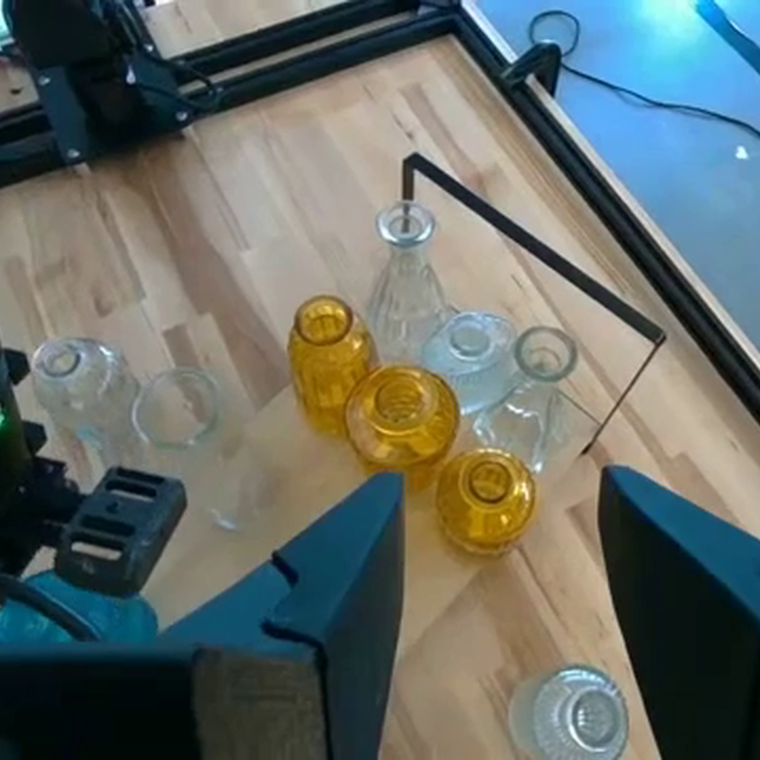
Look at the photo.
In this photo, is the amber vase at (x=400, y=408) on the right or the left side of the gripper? left
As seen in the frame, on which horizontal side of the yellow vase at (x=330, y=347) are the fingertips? right
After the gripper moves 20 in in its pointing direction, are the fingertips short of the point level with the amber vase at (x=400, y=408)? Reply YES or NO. NO
